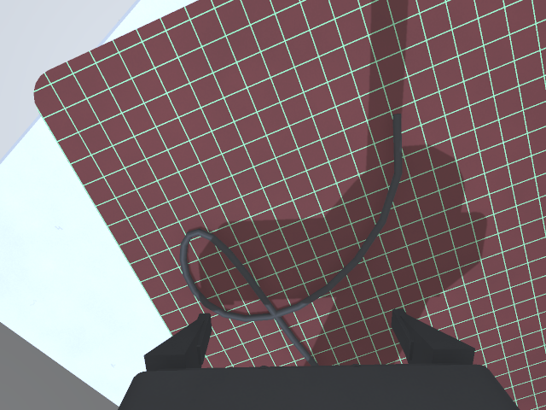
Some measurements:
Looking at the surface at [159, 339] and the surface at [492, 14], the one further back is the surface at [159, 339].
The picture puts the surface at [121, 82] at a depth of 163 millimetres.
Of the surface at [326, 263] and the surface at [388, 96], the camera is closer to the surface at [388, 96].
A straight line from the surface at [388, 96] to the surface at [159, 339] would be 180 millimetres long.
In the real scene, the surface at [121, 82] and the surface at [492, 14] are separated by 167 millimetres, point to point.
